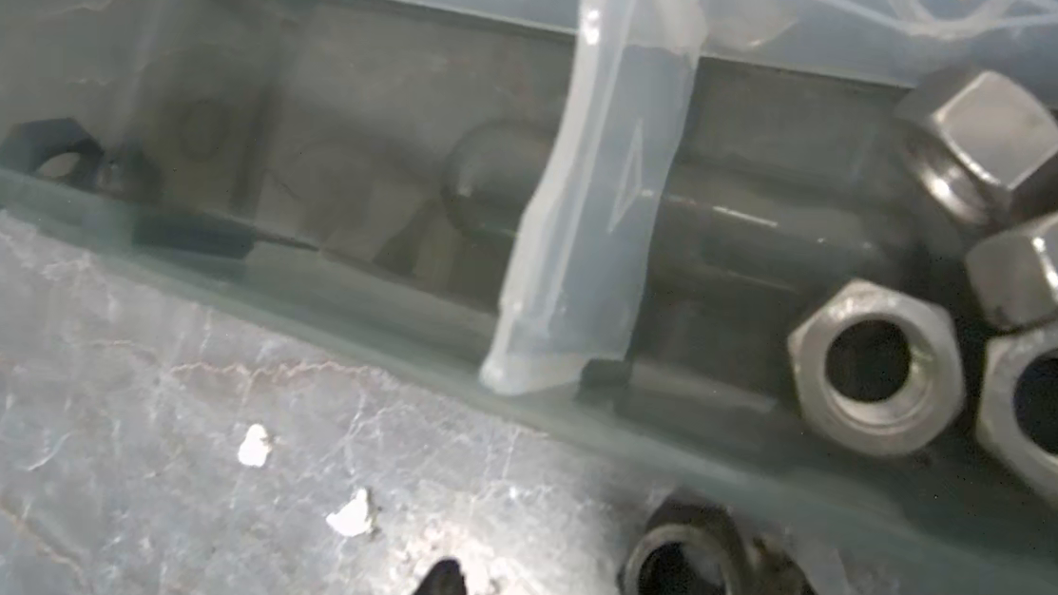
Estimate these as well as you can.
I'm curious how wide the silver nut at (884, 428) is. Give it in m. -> 0.024 m wide.
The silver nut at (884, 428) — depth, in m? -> Maybe 0.099 m.
